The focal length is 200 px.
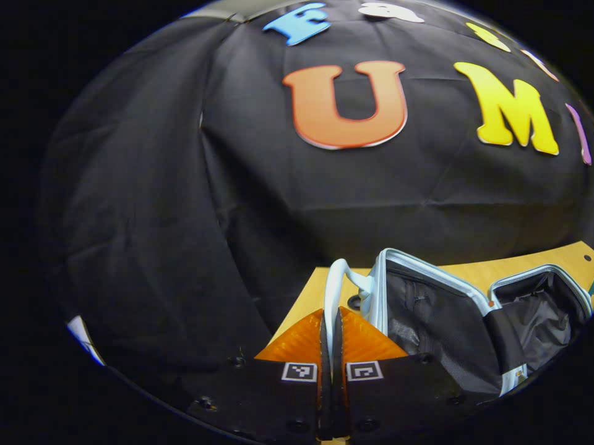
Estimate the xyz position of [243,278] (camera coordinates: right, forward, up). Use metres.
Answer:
(-0.174, 0.588, -0.196)

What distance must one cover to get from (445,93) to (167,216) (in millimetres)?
743

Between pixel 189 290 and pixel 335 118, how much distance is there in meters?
0.603

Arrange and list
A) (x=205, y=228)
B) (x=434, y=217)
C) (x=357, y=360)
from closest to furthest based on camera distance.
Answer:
(x=357, y=360)
(x=434, y=217)
(x=205, y=228)

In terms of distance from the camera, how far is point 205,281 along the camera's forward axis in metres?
0.477

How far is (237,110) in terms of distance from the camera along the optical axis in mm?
440

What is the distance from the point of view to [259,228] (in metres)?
0.538

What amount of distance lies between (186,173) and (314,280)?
1.471 feet

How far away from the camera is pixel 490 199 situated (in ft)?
0.987

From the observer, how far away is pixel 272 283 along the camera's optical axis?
59.2cm

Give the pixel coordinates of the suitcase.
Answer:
(434,316)

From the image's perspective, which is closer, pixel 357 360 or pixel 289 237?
pixel 357 360

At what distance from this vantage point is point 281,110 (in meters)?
0.427

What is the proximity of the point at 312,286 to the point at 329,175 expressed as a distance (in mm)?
301

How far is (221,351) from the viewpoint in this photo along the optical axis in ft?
1.557

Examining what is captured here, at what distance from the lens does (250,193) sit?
507 millimetres

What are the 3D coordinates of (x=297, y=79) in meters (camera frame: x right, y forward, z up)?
(-0.024, 0.391, 0.425)

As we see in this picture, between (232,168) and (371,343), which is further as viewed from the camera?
(232,168)
